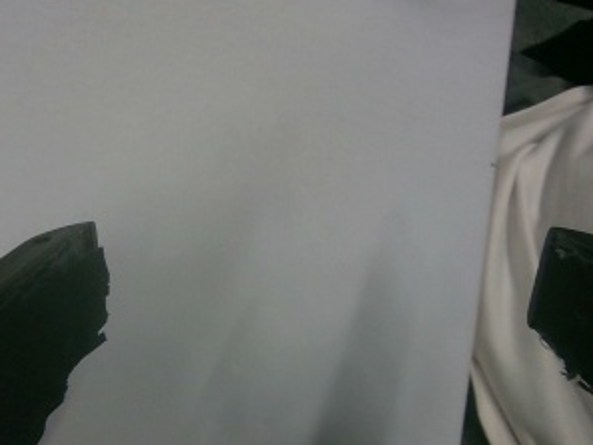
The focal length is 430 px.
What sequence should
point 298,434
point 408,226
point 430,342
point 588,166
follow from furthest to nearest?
point 588,166, point 408,226, point 430,342, point 298,434

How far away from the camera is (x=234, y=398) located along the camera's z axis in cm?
13.7

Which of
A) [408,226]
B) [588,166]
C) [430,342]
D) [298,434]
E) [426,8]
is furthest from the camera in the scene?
[426,8]

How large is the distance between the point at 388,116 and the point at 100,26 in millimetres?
150

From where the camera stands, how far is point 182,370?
13.8 centimetres

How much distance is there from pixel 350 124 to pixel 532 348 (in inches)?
4.76

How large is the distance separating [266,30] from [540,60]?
0.817 feet

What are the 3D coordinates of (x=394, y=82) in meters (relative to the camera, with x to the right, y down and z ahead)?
(0.049, -0.070, 0.221)

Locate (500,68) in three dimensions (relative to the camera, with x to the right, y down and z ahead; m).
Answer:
(0.109, -0.083, 0.238)

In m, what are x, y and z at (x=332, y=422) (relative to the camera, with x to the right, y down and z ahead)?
(0.011, 0.063, 0.137)

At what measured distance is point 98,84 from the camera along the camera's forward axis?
0.194 meters

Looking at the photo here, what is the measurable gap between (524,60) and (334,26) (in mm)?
194

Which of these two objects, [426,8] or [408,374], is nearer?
[408,374]

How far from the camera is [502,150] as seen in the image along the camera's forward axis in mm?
250

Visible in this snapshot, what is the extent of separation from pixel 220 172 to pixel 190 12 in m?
0.106

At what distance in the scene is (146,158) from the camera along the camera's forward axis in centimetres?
17.7

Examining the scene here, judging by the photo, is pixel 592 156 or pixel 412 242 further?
pixel 592 156

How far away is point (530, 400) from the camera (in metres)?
0.168

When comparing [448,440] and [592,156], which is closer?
[448,440]

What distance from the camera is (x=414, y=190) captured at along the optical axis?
18.8 cm

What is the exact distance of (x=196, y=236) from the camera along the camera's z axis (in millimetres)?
162

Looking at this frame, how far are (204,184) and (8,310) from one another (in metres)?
0.119

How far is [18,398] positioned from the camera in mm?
61
